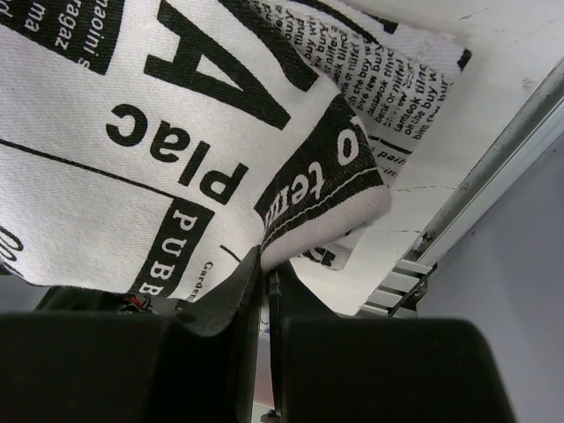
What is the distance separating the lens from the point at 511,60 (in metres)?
0.099

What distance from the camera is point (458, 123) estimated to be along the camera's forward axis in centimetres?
11.9

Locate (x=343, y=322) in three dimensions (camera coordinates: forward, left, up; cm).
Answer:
(3.4, -0.6, -1.0)

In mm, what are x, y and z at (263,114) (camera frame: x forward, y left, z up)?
(118, 6, 35)

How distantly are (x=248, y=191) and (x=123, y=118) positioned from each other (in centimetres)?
5.3

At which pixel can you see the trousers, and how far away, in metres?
(177, 115), 0.122 metres

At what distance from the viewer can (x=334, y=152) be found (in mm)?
108

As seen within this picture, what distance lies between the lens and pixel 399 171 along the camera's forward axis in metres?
0.142

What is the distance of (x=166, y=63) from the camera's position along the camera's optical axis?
109 millimetres

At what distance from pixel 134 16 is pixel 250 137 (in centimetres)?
5.1

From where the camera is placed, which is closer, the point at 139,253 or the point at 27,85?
the point at 27,85

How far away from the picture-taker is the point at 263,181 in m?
0.136

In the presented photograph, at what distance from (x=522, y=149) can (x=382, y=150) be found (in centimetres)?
6.2

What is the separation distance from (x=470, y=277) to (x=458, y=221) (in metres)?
0.052

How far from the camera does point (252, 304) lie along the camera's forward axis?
0.086 metres

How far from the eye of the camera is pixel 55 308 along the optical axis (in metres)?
0.281

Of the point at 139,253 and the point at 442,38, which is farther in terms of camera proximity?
the point at 139,253

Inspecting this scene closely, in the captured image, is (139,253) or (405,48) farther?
(139,253)
